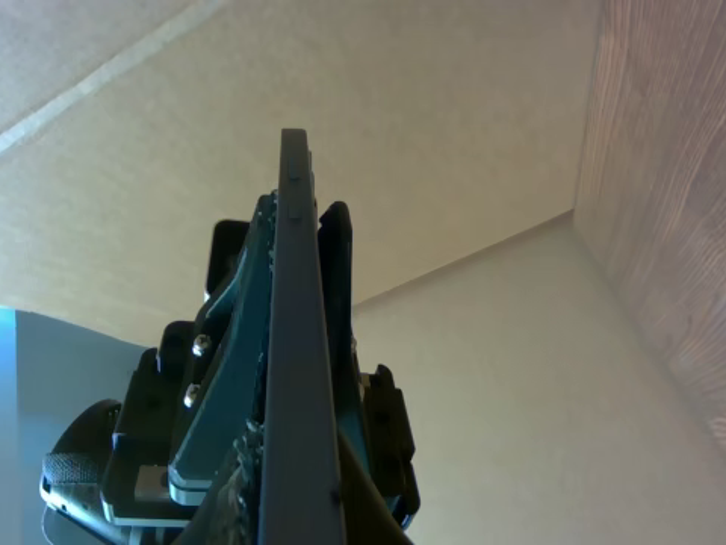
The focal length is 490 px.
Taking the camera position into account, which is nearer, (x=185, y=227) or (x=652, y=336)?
(x=185, y=227)

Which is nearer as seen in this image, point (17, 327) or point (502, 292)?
point (502, 292)

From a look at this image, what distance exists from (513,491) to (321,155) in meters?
0.66

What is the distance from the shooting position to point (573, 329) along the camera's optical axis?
2.935ft

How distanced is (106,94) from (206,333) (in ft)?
1.01

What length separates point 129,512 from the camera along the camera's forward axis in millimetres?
141

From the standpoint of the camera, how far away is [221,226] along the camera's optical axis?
22.1cm

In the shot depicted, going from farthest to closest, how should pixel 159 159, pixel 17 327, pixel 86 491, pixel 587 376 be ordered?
pixel 17 327 > pixel 587 376 > pixel 159 159 > pixel 86 491

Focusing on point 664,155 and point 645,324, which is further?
point 645,324

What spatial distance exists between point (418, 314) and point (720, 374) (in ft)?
1.57

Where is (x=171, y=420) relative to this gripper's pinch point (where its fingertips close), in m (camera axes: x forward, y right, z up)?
(0.070, -0.056, -0.017)

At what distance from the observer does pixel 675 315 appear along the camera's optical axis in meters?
0.68

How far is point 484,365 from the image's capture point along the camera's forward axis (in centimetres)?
92.3

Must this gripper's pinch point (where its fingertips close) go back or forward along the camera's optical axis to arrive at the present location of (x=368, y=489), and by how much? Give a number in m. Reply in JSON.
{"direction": "back", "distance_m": 0.027}

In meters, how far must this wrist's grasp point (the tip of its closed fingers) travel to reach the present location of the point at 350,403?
0.04

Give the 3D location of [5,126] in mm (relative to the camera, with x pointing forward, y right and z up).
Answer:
(361, -286, 117)

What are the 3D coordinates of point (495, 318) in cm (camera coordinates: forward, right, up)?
(94.2, 24.2, -8.5)

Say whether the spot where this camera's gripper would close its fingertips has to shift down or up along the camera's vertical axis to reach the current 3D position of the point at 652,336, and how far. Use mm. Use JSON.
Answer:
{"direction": "down", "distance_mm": 65}

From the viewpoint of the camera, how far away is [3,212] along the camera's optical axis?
43.5cm

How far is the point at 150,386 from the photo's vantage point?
17.0 cm

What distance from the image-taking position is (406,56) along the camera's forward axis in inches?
18.21

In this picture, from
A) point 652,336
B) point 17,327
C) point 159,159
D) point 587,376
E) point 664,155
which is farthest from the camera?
point 17,327

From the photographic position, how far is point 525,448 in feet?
2.83

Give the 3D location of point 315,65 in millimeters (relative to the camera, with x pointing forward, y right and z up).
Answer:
(431, -43, 183)

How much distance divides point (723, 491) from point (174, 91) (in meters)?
0.90

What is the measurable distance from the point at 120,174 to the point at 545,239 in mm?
765

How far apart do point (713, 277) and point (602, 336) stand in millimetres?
350
